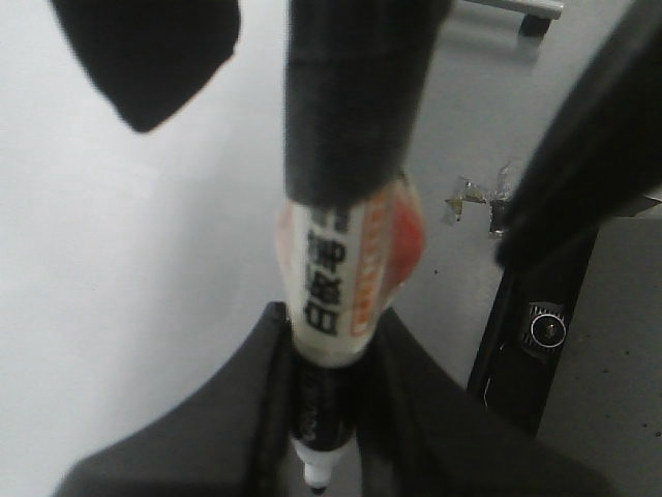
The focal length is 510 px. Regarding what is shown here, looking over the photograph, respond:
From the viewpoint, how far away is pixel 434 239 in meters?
1.014

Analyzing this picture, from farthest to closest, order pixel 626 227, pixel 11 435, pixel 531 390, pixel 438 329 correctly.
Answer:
pixel 438 329 → pixel 531 390 → pixel 626 227 → pixel 11 435

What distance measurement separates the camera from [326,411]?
0.104 metres

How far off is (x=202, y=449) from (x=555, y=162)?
55 millimetres

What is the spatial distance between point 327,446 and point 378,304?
0.130ft

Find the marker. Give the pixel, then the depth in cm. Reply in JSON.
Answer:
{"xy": [336, 300], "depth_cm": 8.8}

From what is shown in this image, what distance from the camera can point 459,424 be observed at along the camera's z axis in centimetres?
7.4

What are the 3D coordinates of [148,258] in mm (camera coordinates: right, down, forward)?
(-94, 17, 261)

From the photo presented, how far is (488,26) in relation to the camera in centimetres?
108.8

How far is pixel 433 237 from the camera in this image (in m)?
1.016

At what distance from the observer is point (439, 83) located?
42.66 inches

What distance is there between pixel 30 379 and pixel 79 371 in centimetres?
2.1

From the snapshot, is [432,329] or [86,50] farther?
[432,329]

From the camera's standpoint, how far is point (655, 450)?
0.507 metres

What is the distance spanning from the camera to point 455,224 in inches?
39.89

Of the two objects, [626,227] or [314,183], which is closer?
[314,183]

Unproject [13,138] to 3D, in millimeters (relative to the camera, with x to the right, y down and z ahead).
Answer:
(-131, -36, 211)
